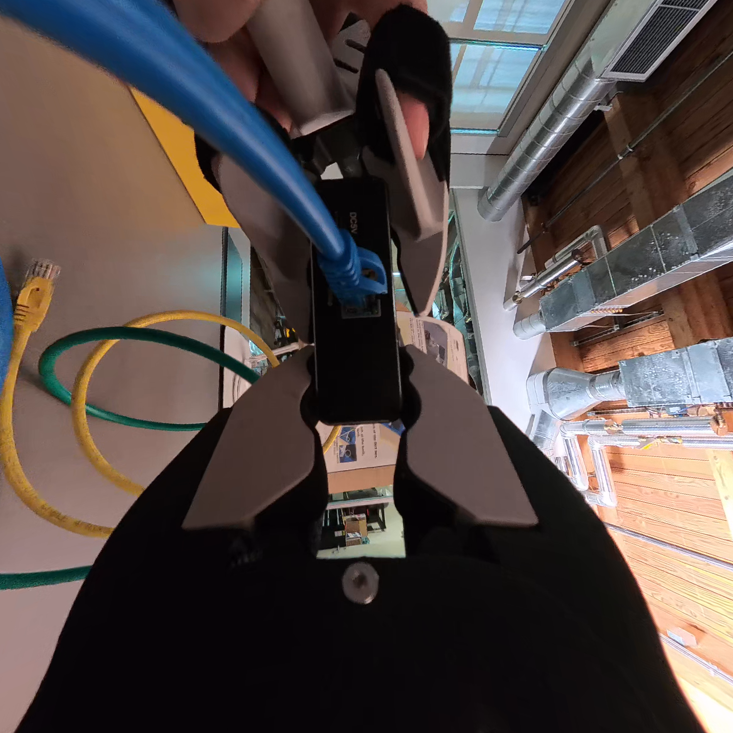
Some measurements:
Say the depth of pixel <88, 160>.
The depth is 0.224 metres.
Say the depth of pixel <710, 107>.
The depth is 2.020 metres.
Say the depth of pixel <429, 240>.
The depth is 0.118 metres.
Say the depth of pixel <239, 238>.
The depth is 0.629 metres.
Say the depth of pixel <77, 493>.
The depth is 0.198 metres.
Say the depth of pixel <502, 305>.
The depth is 3.192 metres.
